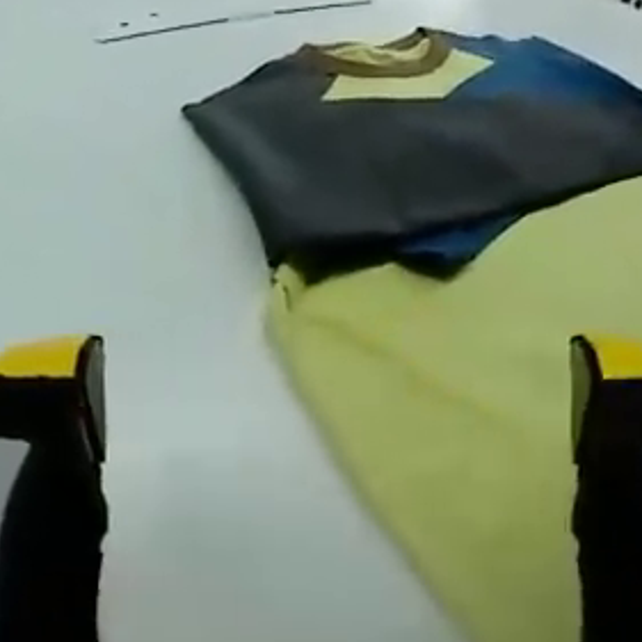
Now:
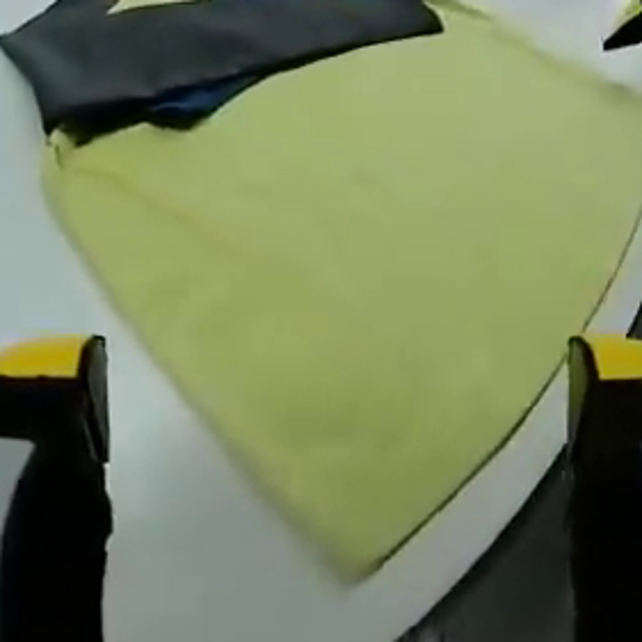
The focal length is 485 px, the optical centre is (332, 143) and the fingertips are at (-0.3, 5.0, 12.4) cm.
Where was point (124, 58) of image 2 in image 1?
[356, 170]
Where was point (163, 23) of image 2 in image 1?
[392, 126]
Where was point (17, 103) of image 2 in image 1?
[216, 205]
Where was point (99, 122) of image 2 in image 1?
[336, 257]
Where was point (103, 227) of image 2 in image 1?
[354, 410]
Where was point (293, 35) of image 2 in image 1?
[541, 161]
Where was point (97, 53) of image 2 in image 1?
[318, 155]
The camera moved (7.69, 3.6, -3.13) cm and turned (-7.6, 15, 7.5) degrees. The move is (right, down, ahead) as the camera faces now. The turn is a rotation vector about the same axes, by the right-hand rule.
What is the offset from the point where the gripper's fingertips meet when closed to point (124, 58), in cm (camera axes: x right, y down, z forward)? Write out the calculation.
Same point in image 1: (356, 170)
Lens distortion: too large to triangulate
Depth ≈ 28.4 cm
Right of the camera ≈ -13.2 cm
Down from the camera ≈ -5.4 cm
Offset = (right, down, depth) - fingertips = (-13.2, -5.4, 28.4) - (-0.3, 5.0, 12.4) = (-12.9, -10.4, 16.0) cm
If I closed now, would that point be between the fingertips? no
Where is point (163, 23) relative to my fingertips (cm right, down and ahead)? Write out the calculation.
Same point in image 1: (392, 126)
Lens distortion: too large to triangulate
Depth ≈ 32.4 cm
Right of the camera ≈ -12.1 cm
Down from the camera ≈ -8.5 cm
Offset = (right, down, depth) - fingertips = (-12.1, -8.5, 32.4) - (-0.3, 5.0, 12.4) = (-11.8, -13.5, 20.0) cm
If I closed now, would that point be between the fingertips? no
